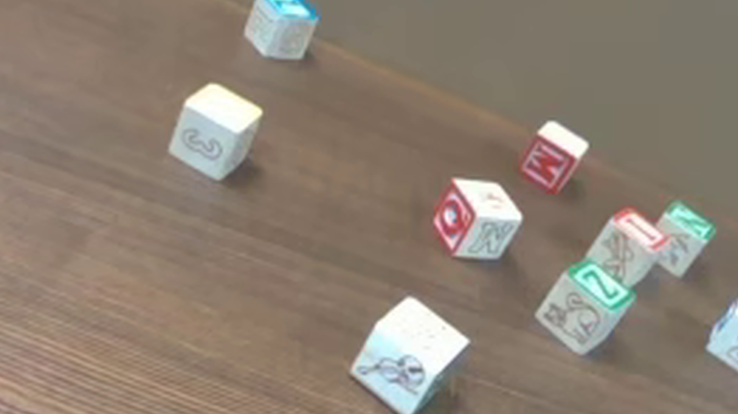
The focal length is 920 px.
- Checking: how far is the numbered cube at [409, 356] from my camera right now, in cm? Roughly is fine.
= 34
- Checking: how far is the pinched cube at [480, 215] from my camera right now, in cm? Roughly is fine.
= 45
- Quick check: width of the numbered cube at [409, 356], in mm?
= 32
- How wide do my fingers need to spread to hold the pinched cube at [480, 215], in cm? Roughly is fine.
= 4
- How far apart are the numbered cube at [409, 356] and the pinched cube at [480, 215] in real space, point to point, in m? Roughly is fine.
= 0.12
